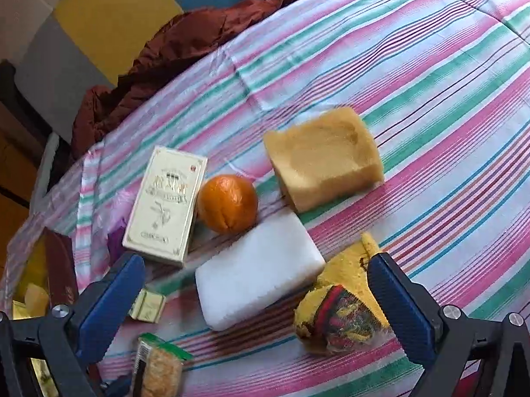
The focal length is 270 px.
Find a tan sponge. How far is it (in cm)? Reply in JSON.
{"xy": [322, 157], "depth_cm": 17.3}
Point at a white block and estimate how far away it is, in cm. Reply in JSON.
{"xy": [258, 280], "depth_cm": 17.1}
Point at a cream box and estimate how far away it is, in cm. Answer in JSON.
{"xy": [165, 205], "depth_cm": 20.9}
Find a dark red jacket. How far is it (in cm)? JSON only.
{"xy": [187, 44], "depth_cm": 48.3}
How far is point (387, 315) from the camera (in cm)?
8.3
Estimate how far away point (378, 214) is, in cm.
17.6
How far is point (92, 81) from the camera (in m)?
0.833
